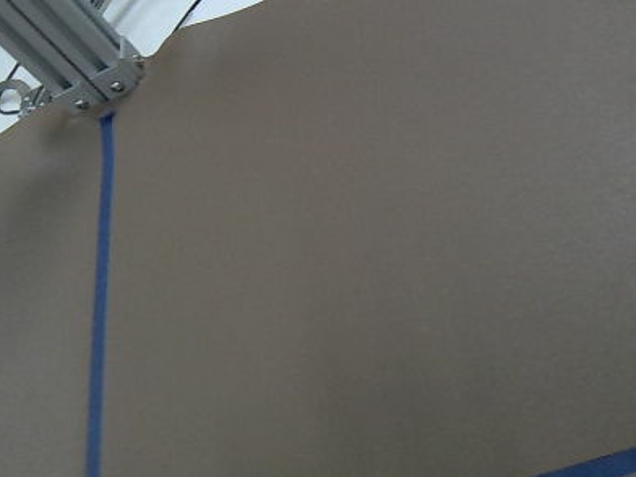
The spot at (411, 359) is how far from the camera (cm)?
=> It's about 35.7 cm away.
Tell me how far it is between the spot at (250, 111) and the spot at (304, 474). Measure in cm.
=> The distance is about 24.3 cm.
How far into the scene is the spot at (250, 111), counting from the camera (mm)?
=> Depth: 493 mm.
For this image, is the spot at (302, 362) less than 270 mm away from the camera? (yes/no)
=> No
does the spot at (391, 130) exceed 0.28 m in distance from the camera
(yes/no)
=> Yes
